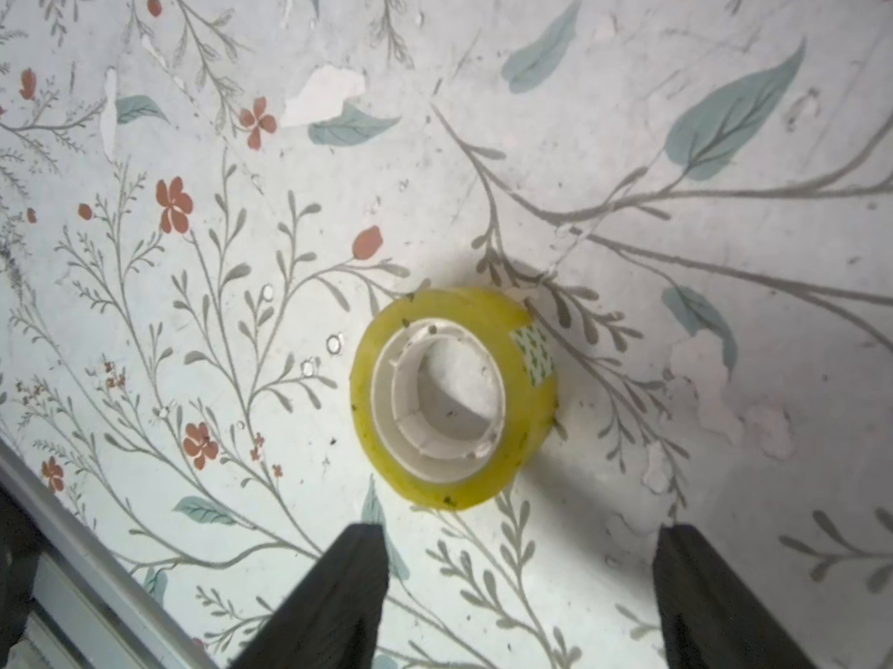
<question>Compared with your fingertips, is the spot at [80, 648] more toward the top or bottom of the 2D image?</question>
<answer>bottom</answer>
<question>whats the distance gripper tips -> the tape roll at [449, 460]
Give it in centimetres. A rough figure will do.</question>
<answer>3</answer>
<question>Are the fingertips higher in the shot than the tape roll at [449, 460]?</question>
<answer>no</answer>
